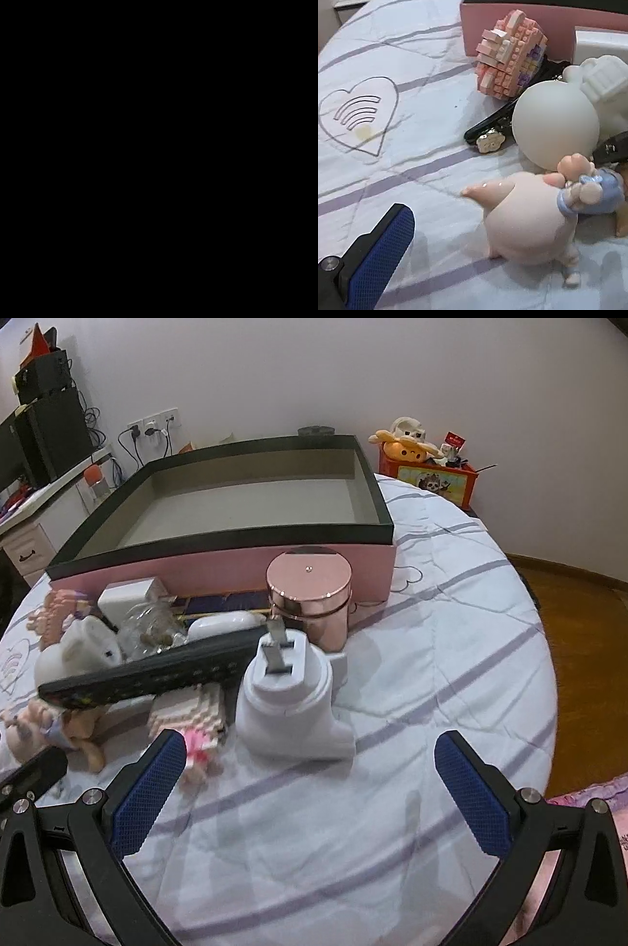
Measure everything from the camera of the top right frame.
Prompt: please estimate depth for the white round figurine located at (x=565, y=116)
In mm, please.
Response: 106

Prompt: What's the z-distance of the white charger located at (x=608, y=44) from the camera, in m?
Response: 0.139

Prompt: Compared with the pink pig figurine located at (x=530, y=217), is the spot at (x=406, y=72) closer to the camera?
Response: No

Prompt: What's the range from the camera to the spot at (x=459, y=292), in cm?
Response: 10.5

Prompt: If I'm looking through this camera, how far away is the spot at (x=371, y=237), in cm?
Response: 8.9

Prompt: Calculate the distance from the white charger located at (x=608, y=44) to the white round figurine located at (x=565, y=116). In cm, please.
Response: 7.6

